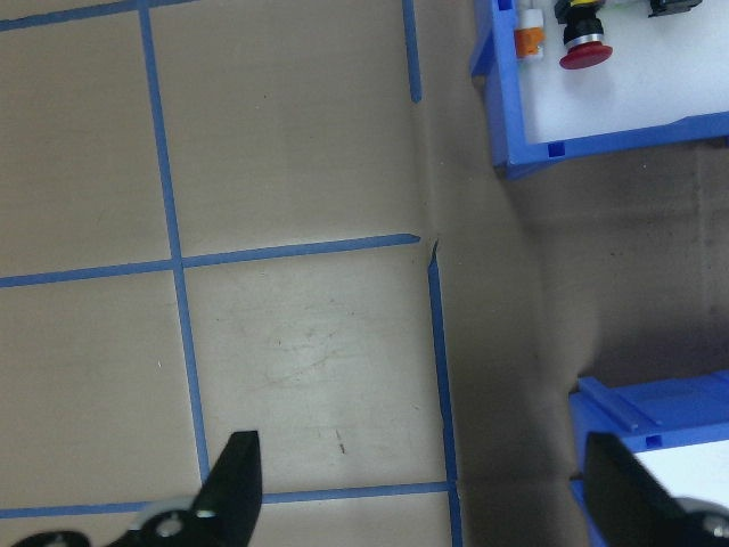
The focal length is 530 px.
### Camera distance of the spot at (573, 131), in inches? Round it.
18 in

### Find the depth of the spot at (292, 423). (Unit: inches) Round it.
20 in

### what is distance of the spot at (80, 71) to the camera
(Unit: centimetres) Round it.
49 cm

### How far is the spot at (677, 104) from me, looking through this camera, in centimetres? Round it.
44 cm

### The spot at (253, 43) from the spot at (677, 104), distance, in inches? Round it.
15 in

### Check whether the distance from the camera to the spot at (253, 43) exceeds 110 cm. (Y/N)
N

